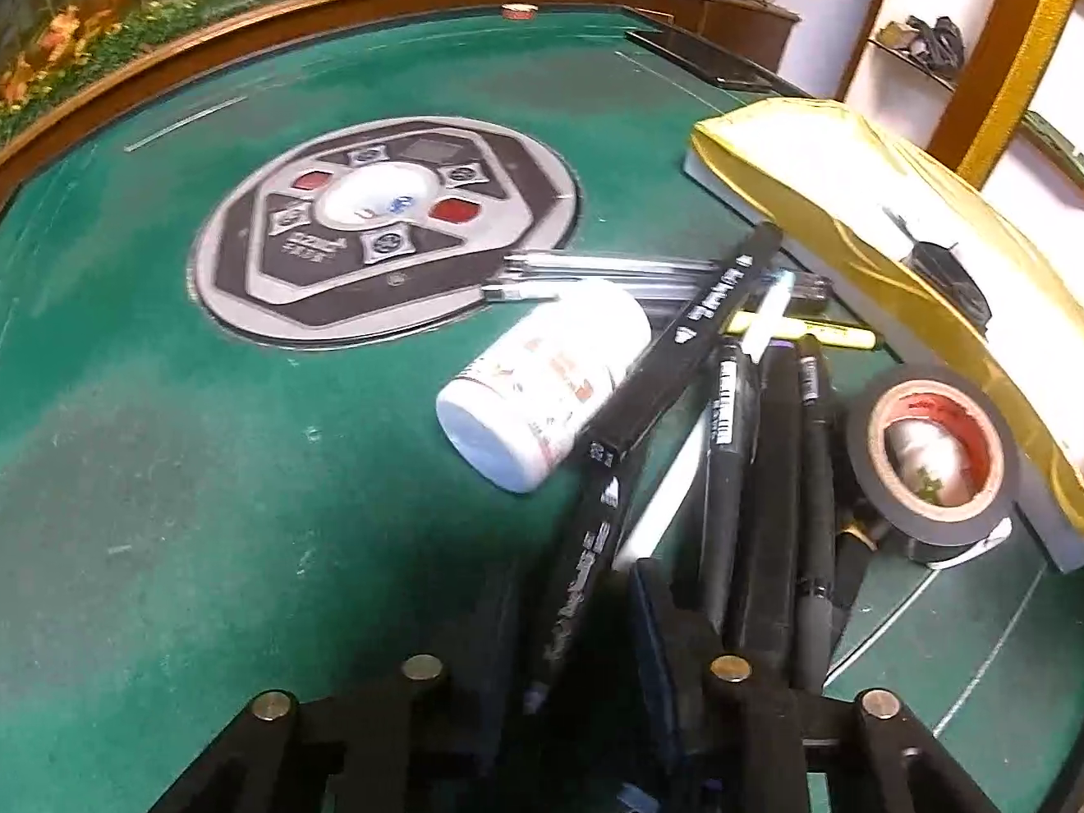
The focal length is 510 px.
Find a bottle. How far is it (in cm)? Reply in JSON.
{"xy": [516, 411], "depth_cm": 11.9}
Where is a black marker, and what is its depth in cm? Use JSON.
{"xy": [588, 548], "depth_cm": 12.1}
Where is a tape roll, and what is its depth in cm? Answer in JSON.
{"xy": [930, 448], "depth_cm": 12.7}
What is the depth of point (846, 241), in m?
0.182
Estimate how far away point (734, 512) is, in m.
0.123
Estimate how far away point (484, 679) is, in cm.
7.8
